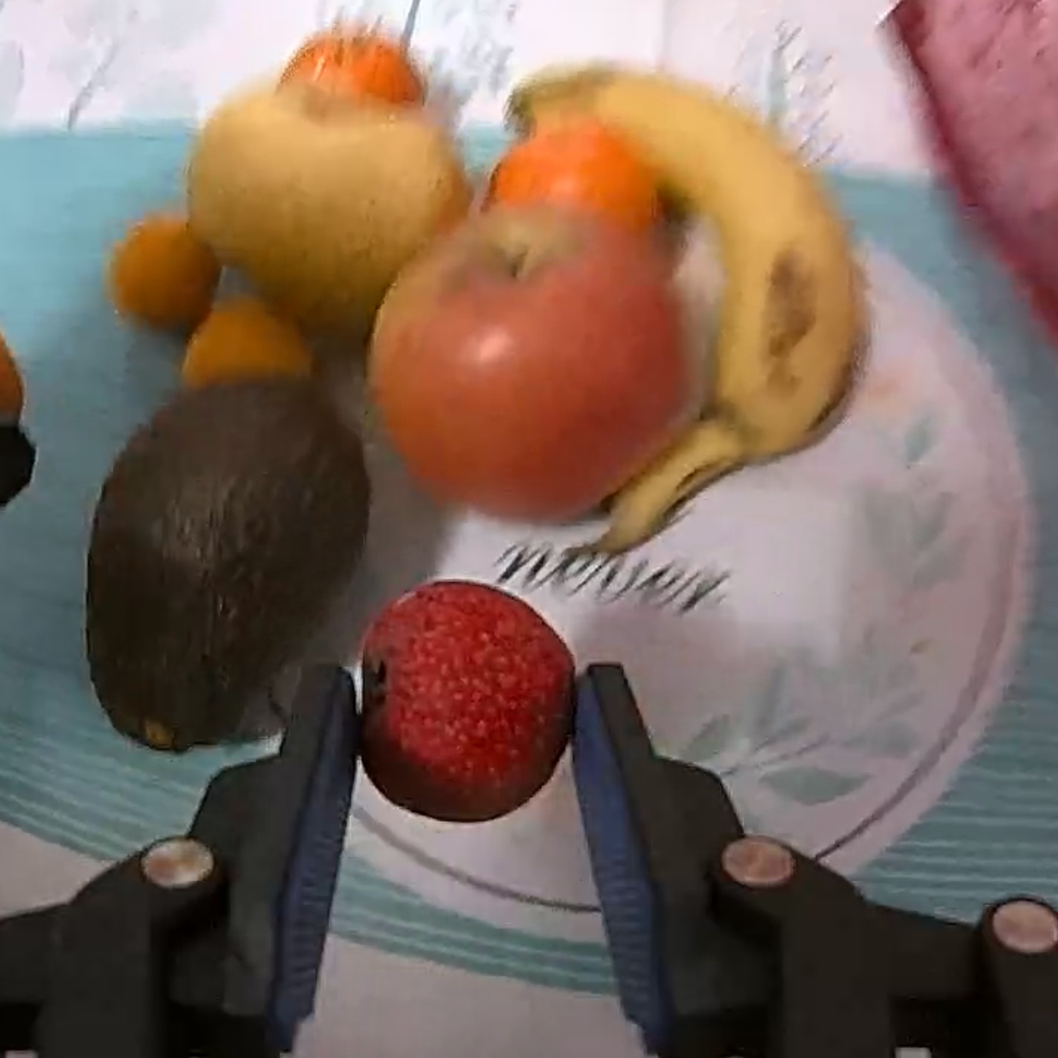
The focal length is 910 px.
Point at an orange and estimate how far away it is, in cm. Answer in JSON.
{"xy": [578, 180], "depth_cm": 21.3}
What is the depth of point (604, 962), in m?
0.167
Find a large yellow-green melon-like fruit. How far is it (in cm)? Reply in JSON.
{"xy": [325, 201], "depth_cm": 19.3}
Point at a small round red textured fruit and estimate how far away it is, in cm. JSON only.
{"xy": [465, 720], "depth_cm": 11.1}
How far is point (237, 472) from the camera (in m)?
0.168
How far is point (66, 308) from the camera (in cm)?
26.5
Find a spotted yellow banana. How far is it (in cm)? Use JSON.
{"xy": [753, 201], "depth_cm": 21.1}
